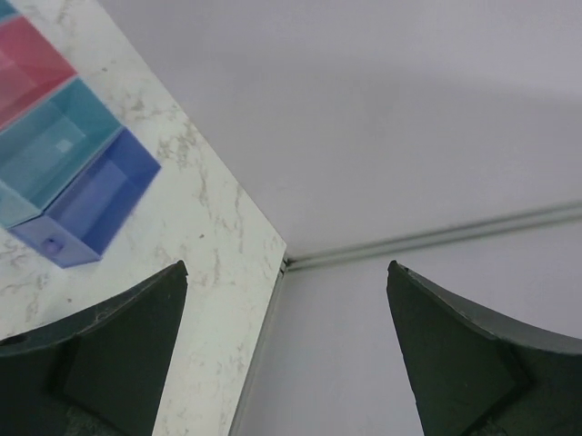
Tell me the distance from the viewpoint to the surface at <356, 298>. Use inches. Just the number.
29.0
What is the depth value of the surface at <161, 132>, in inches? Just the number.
24.0
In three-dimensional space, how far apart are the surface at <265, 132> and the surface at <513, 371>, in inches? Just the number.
25.0
